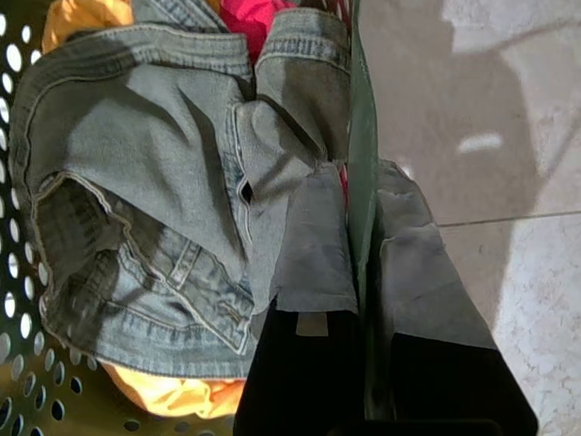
How far off is the point at column 532, row 349 from the point at column 477, row 208?
(A) 7.6 inches (B) 11.5 inches
=> A
does the point at column 532, row 349 sit further than 30 inches away from the lens
(A) Yes (B) No
=> B
Which is farther away in this picture, the point at column 560, row 411 or the point at column 480, row 110?
(A) the point at column 560, row 411 (B) the point at column 480, row 110
=> A
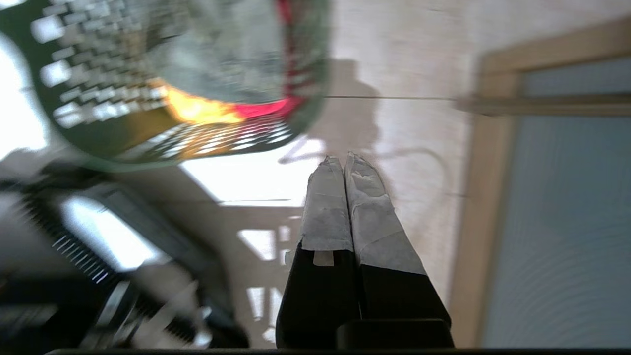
How far off is the point at column 88, row 181 from the point at column 238, row 236?
(A) 18.5 inches (B) 11.0 inches
=> B
does the point at column 71, row 232 sit further than 8.3 inches away from the lens
(A) Yes (B) No
=> A
Which is farther away in this picture, the point at column 404, row 213 or the point at column 88, row 181?
(A) the point at column 88, row 181 (B) the point at column 404, row 213
=> B
